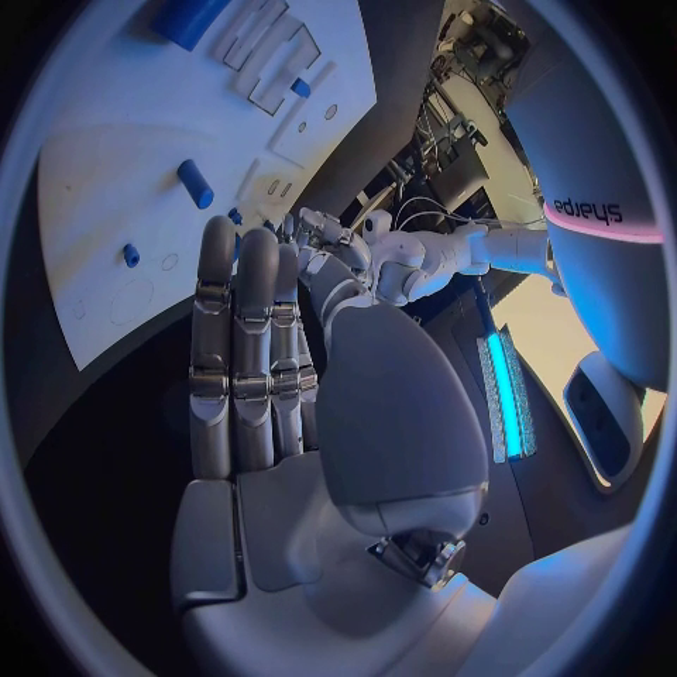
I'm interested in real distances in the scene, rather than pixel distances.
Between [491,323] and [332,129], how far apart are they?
692 millimetres

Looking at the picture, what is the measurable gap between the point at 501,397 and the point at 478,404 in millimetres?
1274

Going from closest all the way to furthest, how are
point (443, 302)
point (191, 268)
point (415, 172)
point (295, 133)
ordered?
point (295, 133)
point (191, 268)
point (415, 172)
point (443, 302)

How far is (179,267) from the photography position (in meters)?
0.202

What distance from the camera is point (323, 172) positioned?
34.0 cm

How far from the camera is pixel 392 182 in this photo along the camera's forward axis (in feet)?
4.650

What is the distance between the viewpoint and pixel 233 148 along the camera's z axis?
14.1cm

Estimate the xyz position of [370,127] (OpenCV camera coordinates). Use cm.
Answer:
(7.7, -35.1, 29.9)

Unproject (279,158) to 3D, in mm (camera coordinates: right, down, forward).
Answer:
(-70, -191, 204)

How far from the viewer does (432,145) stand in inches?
37.17

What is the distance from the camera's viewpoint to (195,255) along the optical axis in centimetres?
21.7

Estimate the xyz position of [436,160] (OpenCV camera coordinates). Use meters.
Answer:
(0.752, -1.037, 1.030)

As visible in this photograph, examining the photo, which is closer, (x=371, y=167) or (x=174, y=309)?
(x=174, y=309)

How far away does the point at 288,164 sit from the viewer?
22.6 cm

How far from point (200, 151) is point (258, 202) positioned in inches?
5.34

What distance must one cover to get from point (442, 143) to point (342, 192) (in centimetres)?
115.6

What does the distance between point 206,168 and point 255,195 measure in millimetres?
99

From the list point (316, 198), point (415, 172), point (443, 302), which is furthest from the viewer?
point (443, 302)

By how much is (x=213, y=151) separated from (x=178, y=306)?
0.229 m

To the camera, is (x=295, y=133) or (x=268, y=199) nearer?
(x=295, y=133)

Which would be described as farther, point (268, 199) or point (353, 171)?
point (353, 171)

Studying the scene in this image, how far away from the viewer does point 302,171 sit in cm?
27.1

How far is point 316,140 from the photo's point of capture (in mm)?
223
